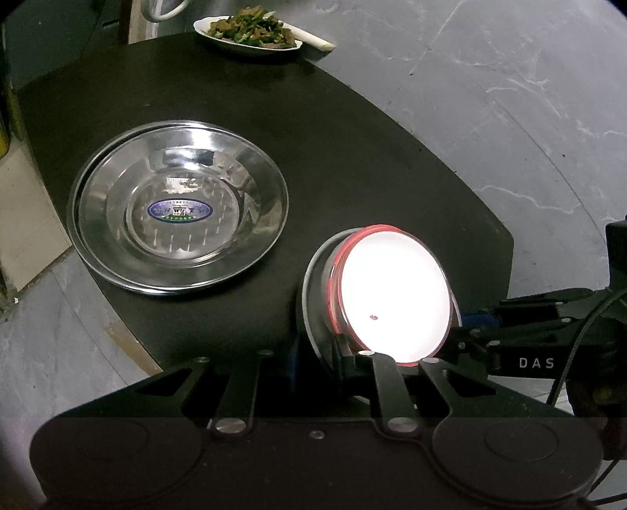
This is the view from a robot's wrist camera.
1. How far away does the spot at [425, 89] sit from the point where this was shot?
0.387 m.
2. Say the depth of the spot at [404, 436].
0.052 m.
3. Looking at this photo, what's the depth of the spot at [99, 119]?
0.221 m.
